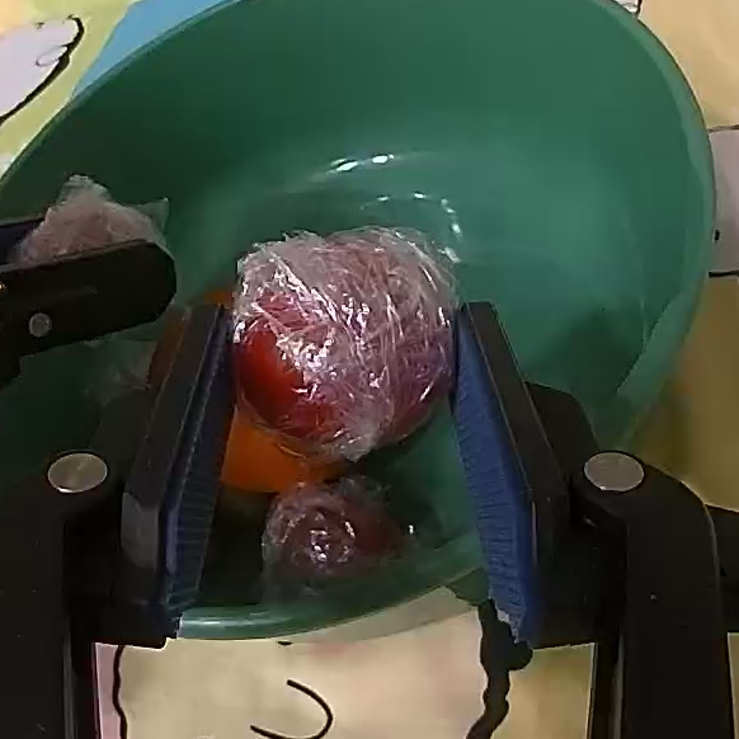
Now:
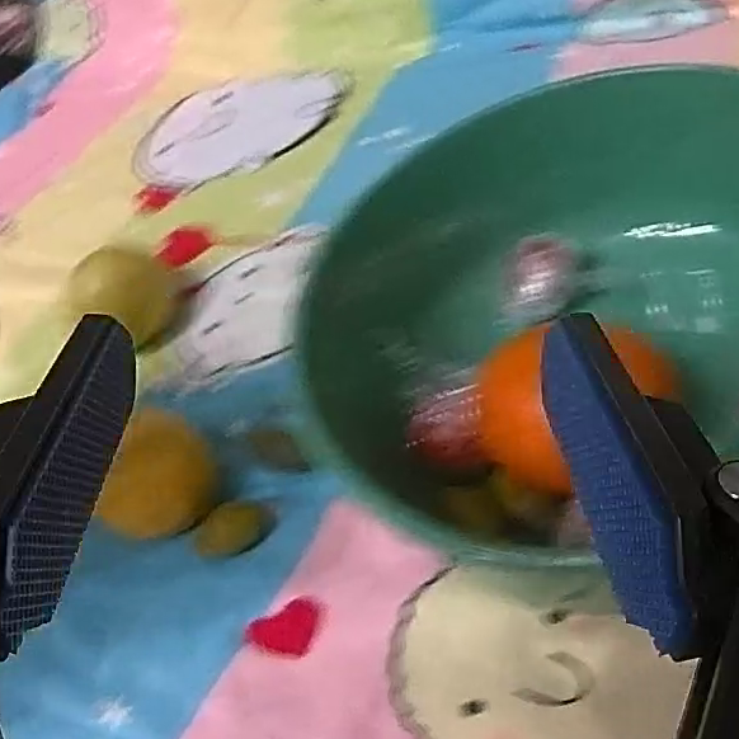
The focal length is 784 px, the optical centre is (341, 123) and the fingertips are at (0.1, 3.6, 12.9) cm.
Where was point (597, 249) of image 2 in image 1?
[325, 180]
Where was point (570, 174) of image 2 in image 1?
[292, 95]
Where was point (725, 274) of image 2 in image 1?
[472, 199]
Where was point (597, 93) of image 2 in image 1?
out of view
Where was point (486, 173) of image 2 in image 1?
[195, 102]
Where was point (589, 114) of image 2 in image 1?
[309, 23]
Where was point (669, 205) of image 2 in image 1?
[406, 121]
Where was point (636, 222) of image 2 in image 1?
[369, 145]
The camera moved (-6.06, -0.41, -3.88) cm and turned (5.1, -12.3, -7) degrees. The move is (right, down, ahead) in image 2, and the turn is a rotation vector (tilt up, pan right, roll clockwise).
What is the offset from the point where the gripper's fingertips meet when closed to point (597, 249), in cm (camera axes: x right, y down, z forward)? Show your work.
In image 1: (325, 180)
Lens distortion: too large to triangulate
Depth: about 31.4 cm
Right of the camera: about 10.8 cm
Down from the camera: about 5.3 cm
Offset = (right, down, depth) - fingertips = (10.8, 5.3, 31.4) - (0.1, 3.6, 12.9) = (10.7, 1.7, 18.5) cm
Would closing now pinch that exact spot? no
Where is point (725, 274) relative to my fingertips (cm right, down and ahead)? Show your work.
In image 1: (472, 199)
Lens distortion: too large to triangulate
Depth: about 27.5 cm
Right of the camera: about 15.0 cm
Down from the camera: about 5.9 cm
Offset = (right, down, depth) - fingertips = (15.0, 5.9, 27.5) - (0.1, 3.6, 12.9) = (14.9, 2.3, 14.6) cm
Would closing now pinch that exact spot? no
